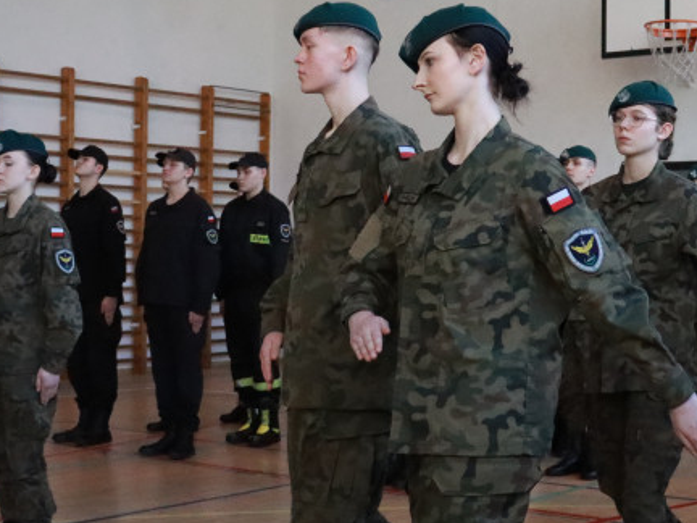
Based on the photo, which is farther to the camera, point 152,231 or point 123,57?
point 123,57

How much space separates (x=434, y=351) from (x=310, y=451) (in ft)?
2.00

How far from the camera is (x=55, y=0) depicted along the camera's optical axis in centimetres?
1160

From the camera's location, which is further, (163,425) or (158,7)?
(158,7)

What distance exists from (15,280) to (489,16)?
2354 mm

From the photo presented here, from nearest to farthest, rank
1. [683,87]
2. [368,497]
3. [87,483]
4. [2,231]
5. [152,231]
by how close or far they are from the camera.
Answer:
[368,497]
[2,231]
[87,483]
[152,231]
[683,87]

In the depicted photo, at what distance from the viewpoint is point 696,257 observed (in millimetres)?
3886

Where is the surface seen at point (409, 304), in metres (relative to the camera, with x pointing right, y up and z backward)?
(0.12, -0.08, -2.47)

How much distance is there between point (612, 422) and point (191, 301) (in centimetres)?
399

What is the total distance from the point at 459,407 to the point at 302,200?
903mm

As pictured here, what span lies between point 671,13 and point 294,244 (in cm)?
822

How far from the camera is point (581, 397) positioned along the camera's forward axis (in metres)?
3.88

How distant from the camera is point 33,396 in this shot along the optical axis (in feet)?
13.9

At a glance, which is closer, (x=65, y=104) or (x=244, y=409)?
(x=244, y=409)

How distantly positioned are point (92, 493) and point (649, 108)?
348 cm

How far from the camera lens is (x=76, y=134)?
11744mm

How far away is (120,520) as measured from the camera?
5.42 metres

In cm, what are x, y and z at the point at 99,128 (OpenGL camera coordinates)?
(-233, 124, -1194)

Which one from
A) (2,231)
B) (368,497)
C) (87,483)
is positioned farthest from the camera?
(87,483)

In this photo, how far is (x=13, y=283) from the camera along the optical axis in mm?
4317

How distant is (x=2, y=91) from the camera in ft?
36.8

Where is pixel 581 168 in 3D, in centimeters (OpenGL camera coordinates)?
(145, 58, -781)

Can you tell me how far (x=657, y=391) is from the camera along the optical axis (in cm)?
230
